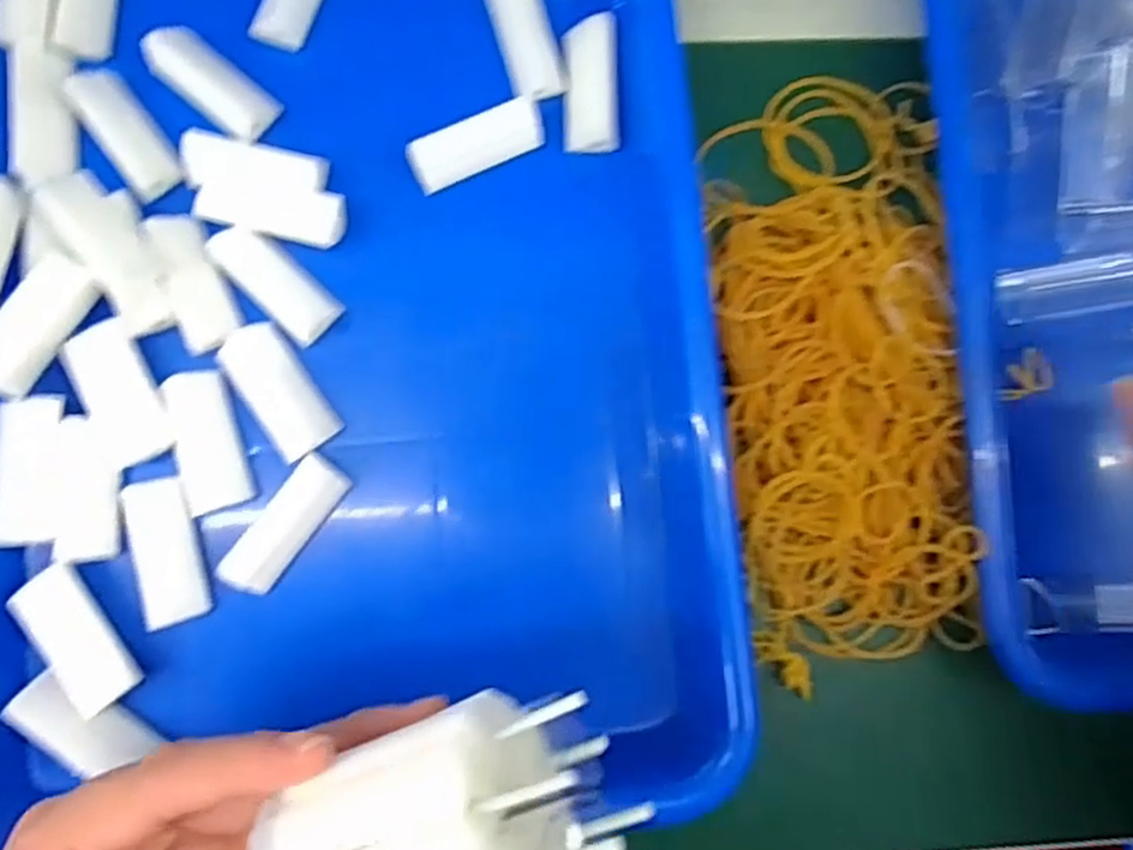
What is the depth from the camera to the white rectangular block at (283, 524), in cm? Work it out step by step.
Opposite edges: (332, 464), (233, 588)
True size parallel to the image plane ≈ 5.2 cm
Size in the image = √((332 − 233)² + (588 − 464)²) = 159 px
Focal length ≈ 800 px
Distance from the camera = focal length × true size ÷ size in the image = 800 × 5.2 ÷ 159 = 26.2 cm
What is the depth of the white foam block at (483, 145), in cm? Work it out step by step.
Opposite edges: (412, 171), (539, 115)
True size parallel to the image plane ≈ 4.9 cm
Size in the image = √((539 − 412)² + (171 − 115)²) = 139 px
Distance from the camera = focal length × true size ÷ size in the image = 800 × 4.9 ÷ 139 = 28.2 cm
